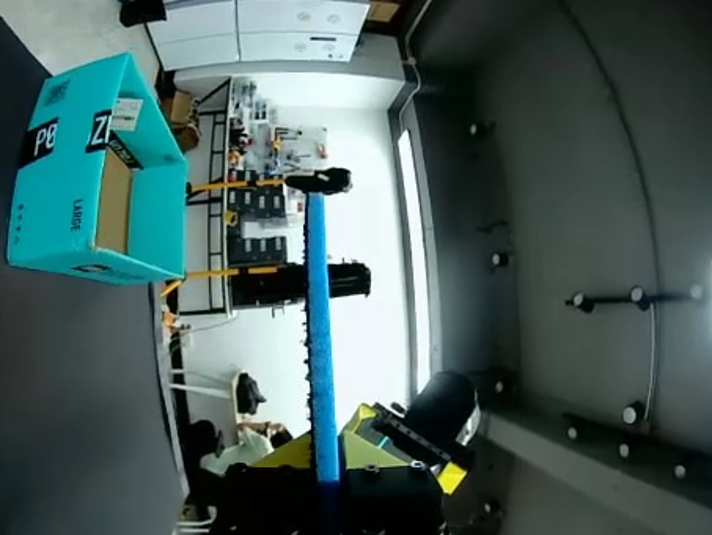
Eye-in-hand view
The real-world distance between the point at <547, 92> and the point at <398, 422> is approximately 3.0 m.
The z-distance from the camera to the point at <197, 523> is 2.1 m.
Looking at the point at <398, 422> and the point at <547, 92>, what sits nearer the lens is the point at <398, 422>.
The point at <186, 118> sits 2.7 m from the camera.
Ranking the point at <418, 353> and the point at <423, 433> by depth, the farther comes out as the point at <418, 353>.
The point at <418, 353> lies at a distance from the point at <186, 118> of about 3.3 m.
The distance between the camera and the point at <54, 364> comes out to 0.3 m.
